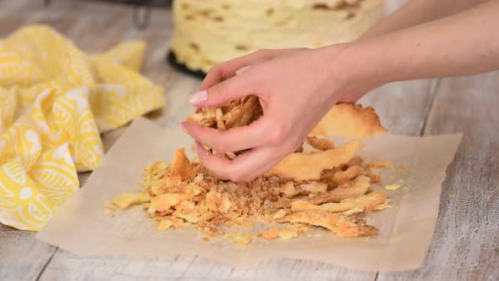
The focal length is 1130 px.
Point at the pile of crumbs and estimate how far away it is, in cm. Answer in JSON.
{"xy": [266, 195], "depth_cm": 104.9}
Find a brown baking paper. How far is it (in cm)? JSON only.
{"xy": [321, 247], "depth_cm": 96.7}
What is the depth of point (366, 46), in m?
0.94
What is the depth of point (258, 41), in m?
1.38
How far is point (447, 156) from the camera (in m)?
1.15
